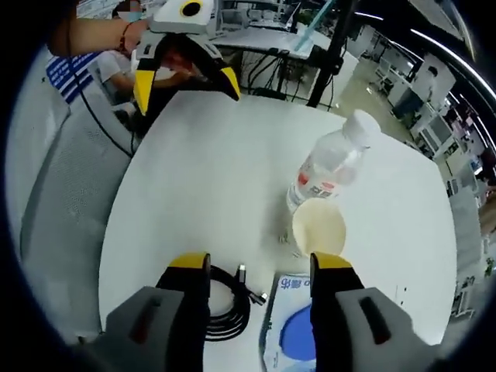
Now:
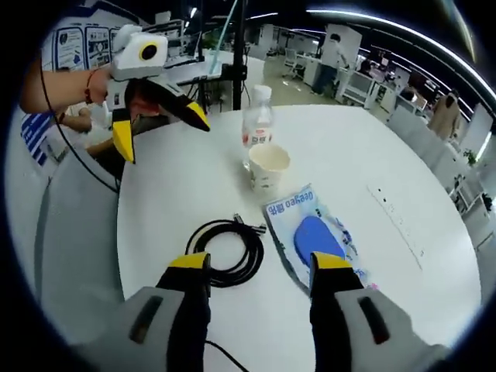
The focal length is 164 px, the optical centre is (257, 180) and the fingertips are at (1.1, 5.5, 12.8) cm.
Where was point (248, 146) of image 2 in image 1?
[303, 191]
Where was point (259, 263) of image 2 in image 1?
[239, 332]
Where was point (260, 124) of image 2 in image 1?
[333, 174]
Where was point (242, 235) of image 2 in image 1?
[236, 296]
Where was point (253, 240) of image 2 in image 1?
[242, 306]
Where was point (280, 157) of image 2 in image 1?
[333, 229]
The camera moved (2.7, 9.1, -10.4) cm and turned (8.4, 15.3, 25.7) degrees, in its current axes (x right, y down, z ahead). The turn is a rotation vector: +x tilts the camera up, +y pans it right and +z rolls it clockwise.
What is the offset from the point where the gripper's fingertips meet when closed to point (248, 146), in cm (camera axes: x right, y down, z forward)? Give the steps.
Match in image 1: (303, 191)
Lens distortion: small
Without the rotation = (303, 191) rotated by (-8.4, -15.3, -25.7) degrees = (265, 203)
Shift in y = 203 − 146 = 57 px
Pixels from centre = 203 − 180 = 23 px
Depth = (focal length × move down − pixels from centre × move ahead) / shift = (164 × 9.1 − 23 × (-10.4)) / 57 = (1492.4 − (-239.2)) / 57 = 1731.6 / 57 = 30.4 cm
Right of the camera ≈ -1.6 cm
Down from the camera ≈ -6.5 cm
Offset = (right, down, depth) − fingertips = (-1.6, -6.5, 30.4) − (1.1, 5.5, 12.8) = (-2.7, -12.0, 17.6) cm
Between the fingers? no
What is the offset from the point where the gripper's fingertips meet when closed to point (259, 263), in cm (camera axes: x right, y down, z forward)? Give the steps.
Match in image 1: (239, 332)
Lens distortion: too large to triangulate
Estimated depth ≈ 21.6 cm
Right of the camera ≈ 0.4 cm
Down from the camera ≈ 12.0 cm
Offset = (right, down, depth) − fingertips = (0.4, 12.0, 21.6) − (1.1, 5.5, 12.8) = (-0.7, 6.5, 8.8) cm
Between the fingers? no
